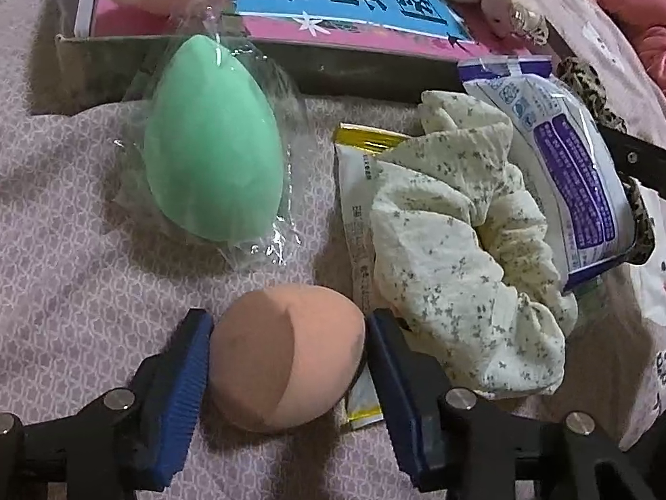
[INFO] the orange egg-shaped sponge @ (287,358) measured width: 0.039 m
[INFO] greater camera distance (the orange egg-shaped sponge @ (287,358), the floral scrunchie @ (466,246)): the floral scrunchie
